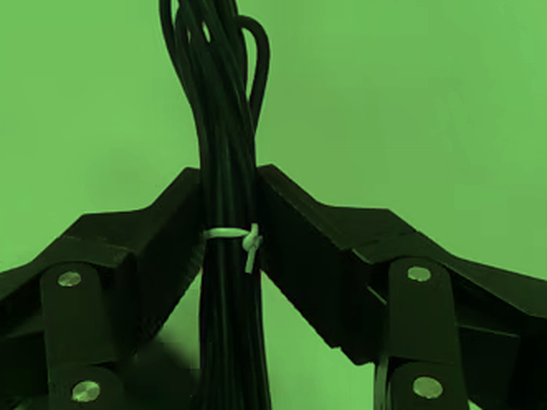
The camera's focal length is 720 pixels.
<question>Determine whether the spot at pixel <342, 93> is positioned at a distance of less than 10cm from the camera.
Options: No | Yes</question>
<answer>No</answer>
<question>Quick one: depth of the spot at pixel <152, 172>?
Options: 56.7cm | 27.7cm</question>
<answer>27.7cm</answer>
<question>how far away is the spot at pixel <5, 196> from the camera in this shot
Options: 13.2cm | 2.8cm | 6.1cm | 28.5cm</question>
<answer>28.5cm</answer>
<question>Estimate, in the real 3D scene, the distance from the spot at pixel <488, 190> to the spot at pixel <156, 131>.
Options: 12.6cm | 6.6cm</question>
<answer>12.6cm</answer>
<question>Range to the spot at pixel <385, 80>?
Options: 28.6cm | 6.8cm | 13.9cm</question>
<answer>28.6cm</answer>
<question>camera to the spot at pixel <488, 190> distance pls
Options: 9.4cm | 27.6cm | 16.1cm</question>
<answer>27.6cm</answer>
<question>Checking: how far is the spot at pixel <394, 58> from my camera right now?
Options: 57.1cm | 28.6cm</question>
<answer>28.6cm</answer>
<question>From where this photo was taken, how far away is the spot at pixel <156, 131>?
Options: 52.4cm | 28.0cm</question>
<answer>28.0cm</answer>
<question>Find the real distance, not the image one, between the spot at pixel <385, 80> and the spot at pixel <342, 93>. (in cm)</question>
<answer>1.7cm</answer>
